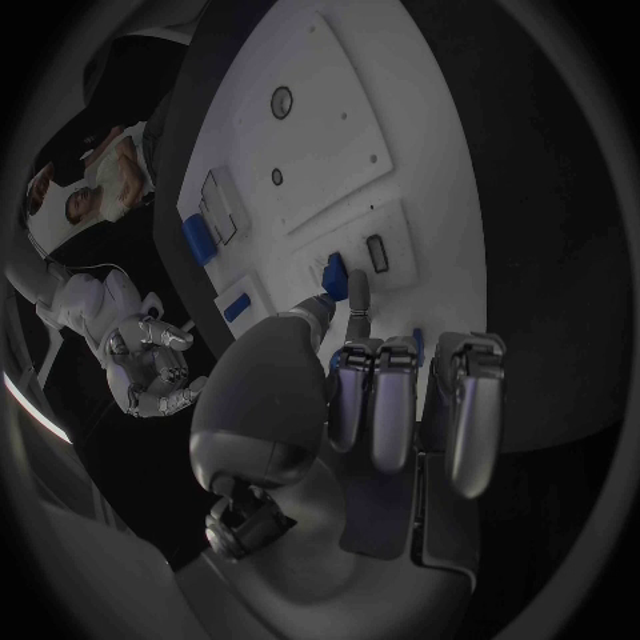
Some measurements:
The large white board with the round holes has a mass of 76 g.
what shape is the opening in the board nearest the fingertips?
It's an elongated slot with rounded corners.
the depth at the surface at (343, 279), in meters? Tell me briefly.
The surface at (343, 279) has a depth from the camera of 0.143 m.
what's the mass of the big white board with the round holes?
The big white board has a mass of 76 g.
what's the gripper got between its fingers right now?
a small blue block
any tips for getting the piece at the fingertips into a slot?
line it up first, then push gently
